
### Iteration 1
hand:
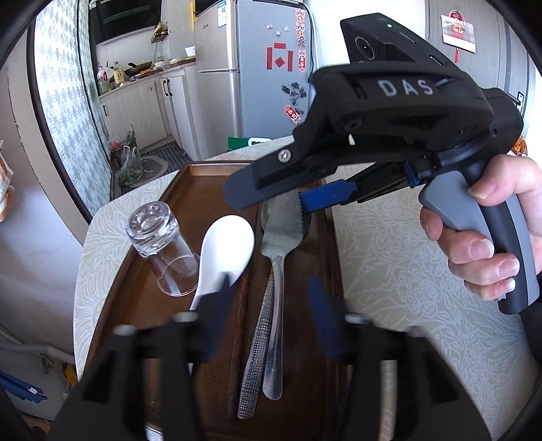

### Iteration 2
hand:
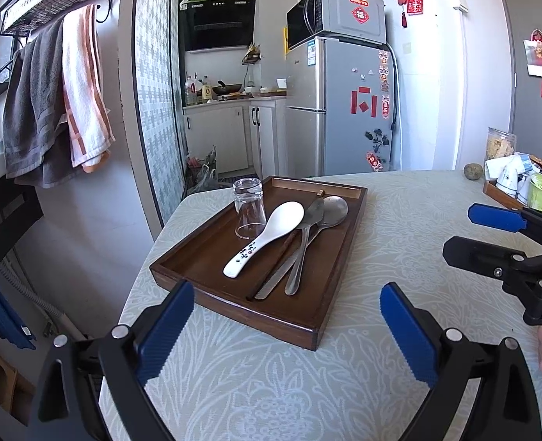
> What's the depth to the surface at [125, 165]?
56.0 cm
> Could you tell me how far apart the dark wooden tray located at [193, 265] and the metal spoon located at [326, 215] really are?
17.5 cm
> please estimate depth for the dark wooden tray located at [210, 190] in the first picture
23.7 cm
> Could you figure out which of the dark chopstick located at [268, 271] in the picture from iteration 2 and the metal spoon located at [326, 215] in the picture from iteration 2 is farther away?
The metal spoon
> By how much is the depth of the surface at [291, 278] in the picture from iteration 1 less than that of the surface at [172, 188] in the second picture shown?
114.2 cm
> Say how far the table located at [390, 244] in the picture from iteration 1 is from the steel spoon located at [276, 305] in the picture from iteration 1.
13.5 cm
